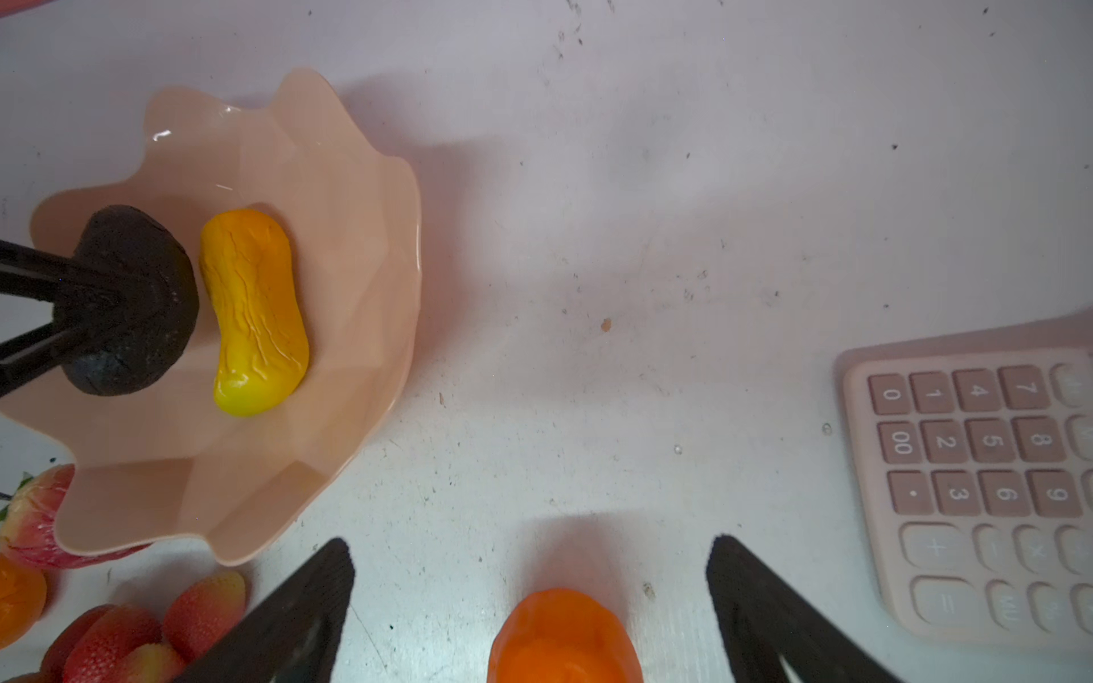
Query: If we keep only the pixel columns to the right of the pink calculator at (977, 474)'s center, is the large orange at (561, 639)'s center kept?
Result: No.
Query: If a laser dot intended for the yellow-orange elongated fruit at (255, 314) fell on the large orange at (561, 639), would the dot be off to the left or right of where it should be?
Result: Right.
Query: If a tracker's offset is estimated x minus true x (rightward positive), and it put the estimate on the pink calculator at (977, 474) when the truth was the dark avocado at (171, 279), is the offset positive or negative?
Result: Positive.
